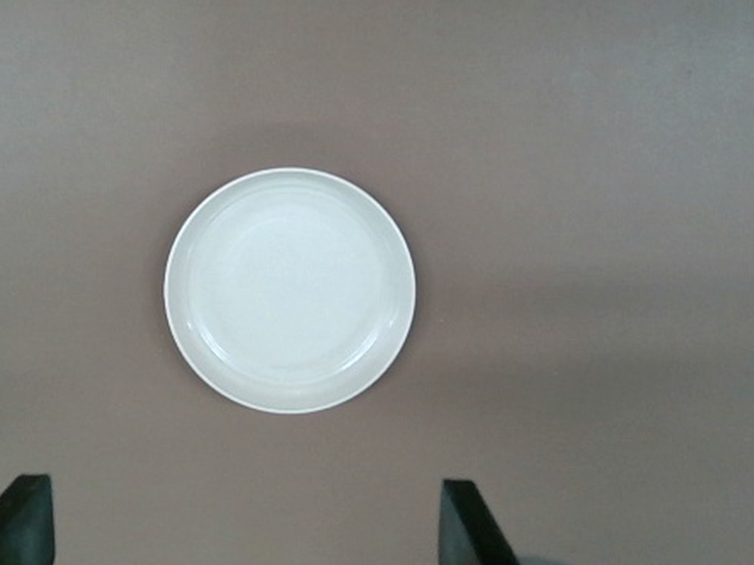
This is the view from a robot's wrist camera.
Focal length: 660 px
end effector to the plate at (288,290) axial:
375 mm
